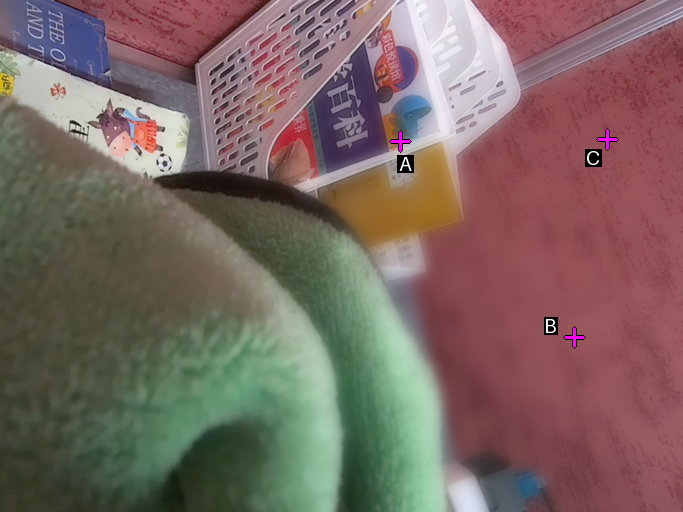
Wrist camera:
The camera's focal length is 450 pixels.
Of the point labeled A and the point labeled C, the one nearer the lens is the point labeled A.
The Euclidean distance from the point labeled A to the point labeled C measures 49.6 cm.
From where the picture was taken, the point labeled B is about 79.9 cm away.
